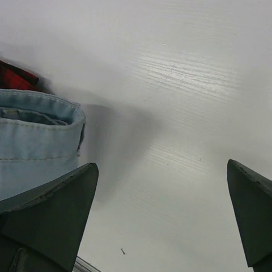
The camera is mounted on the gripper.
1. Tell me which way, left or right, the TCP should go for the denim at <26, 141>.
Left
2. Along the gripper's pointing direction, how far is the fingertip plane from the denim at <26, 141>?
0.066 m
